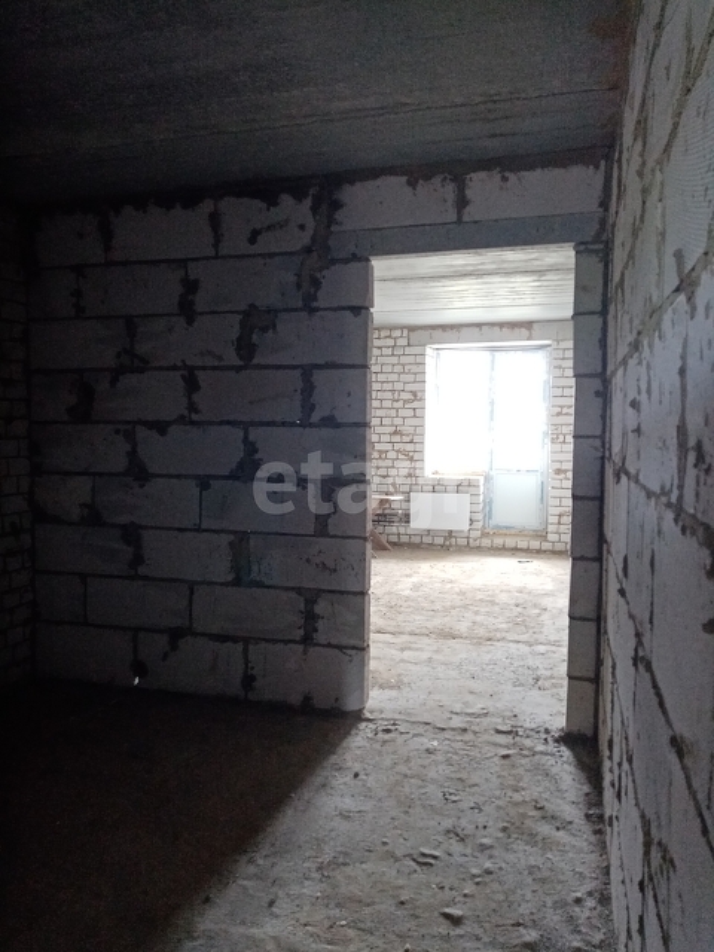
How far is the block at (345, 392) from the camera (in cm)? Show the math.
Edge pixels: (312, 397), (371, 396)
True span ≈ 27.8 cm
Span in the image = √((371 - 312)² + (397 - 396)²) = 59 px
Focal length ≈ 710 px
Distance from the camera = focal length · true span / span in the image = 710 · 27.8 / 59 = 334.5 cm
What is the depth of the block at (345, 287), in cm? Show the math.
Edge pixels: (317, 293), (373, 293)
True span ≈ 26.2 cm
Span in the image = 373 - 317 = 56 px
Distance from the camera = focal length · true span / span in the image = 710 · 26.2 / 56 = 332.2 cm
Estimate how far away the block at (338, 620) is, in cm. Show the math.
Edge pixels: (315, 620), (369, 620)
True span ≈ 26.3 cm
Span in the image = 369 - 315 = 54 px
Distance from the camera = focal length · true span / span in the image = 710 · 26.3 / 54 = 345.8 cm
